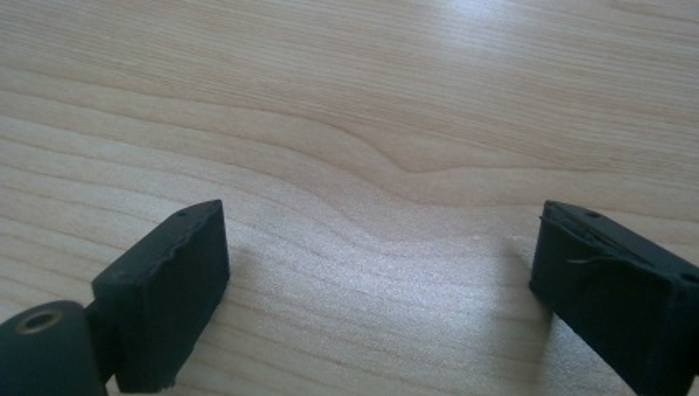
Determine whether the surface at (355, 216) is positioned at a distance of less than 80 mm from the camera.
No
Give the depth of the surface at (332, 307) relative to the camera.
The depth is 96 mm.
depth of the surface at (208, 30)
Roughly 149 mm from the viewpoint.
